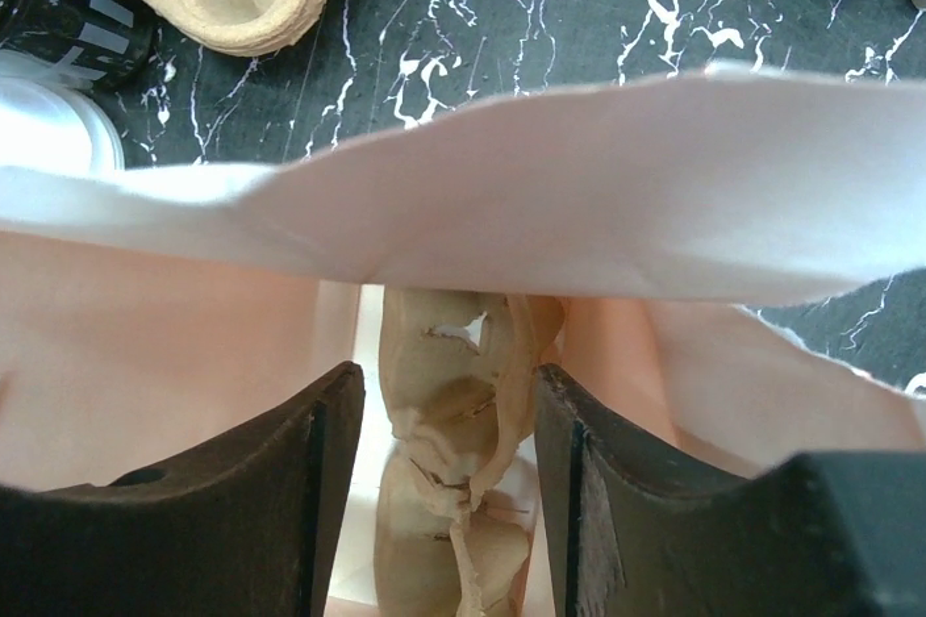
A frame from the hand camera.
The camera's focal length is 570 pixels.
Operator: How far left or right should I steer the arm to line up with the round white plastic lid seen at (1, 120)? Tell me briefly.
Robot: 0.220 meters to the left.
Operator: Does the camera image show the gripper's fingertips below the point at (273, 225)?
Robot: Yes.
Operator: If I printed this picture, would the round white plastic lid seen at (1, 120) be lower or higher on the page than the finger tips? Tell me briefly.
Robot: In the picture, the round white plastic lid seen at (1, 120) appears higher than the finger tips.
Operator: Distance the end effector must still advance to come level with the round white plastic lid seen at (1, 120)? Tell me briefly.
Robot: That'd be 0.167 meters.
